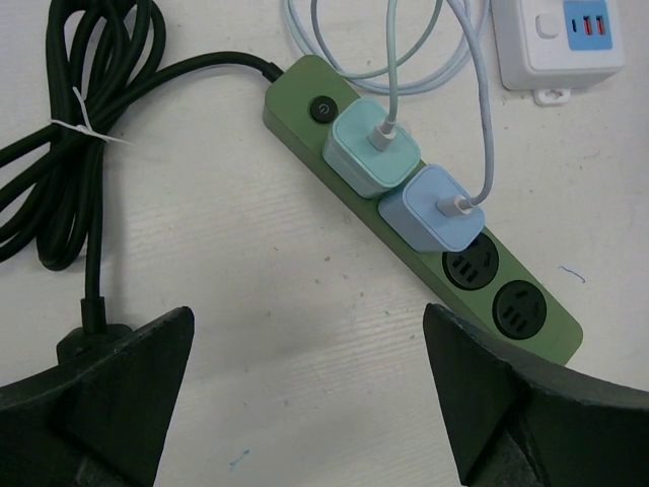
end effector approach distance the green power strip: 5.4 inches.
